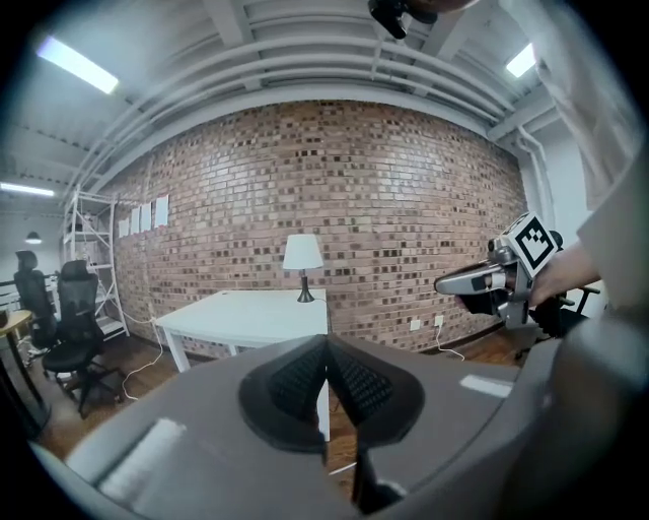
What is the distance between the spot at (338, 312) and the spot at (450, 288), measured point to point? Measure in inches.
38.8 in.
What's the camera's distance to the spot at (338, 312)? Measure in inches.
43.6 in.
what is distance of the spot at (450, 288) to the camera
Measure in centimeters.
18.9 cm.
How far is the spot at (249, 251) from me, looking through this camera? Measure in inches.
41.9 in.
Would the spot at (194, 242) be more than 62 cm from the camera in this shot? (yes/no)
Yes.
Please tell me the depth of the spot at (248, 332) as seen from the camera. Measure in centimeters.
49.4 cm.
